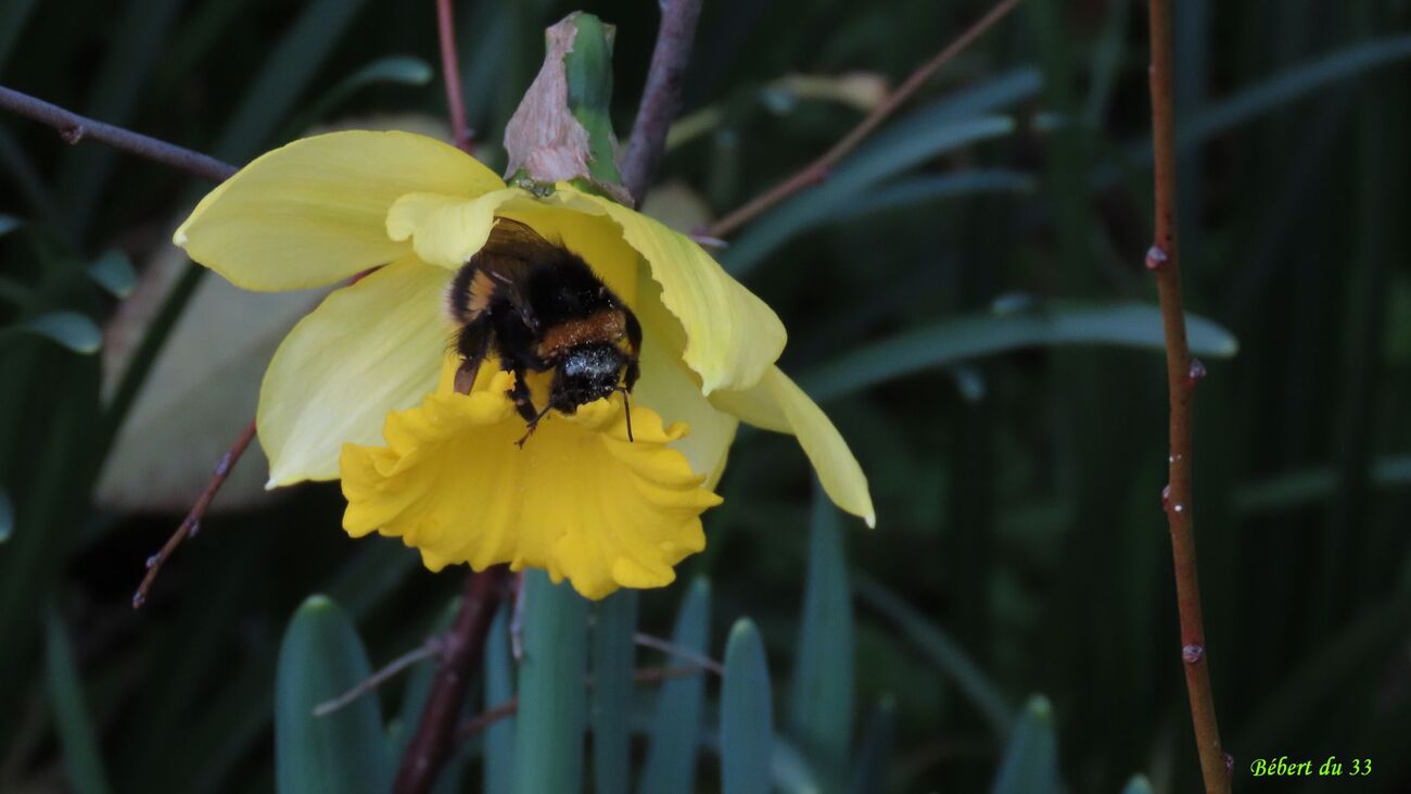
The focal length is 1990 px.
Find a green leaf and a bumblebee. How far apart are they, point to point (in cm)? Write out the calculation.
Green leaf: at (1007, 338), depth ≈ 27.4 cm
Bumblebee: at (542, 323), depth ≈ 19.5 cm
Gap across the image ≈ 5.8 cm
Depth gap = 27.4 - 19.5 = 7.9 cm
Total distance = √(gap across the image² + depth gap²) = √(5.8² + 7.9²) = 9.8 cm
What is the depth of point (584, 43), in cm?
19.0
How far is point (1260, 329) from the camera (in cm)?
37.7
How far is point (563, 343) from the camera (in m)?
0.19
